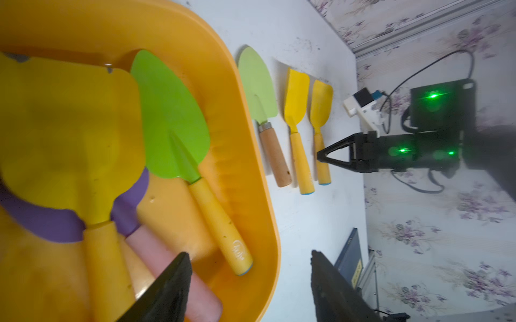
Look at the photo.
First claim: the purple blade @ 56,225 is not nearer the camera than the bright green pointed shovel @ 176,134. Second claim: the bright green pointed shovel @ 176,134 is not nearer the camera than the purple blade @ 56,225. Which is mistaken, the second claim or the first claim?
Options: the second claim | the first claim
the first claim
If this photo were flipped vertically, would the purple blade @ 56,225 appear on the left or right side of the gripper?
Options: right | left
left
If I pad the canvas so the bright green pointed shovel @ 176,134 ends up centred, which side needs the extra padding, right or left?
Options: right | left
left
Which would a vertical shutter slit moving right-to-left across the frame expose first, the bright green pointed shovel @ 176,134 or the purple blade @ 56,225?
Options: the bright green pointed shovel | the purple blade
the bright green pointed shovel
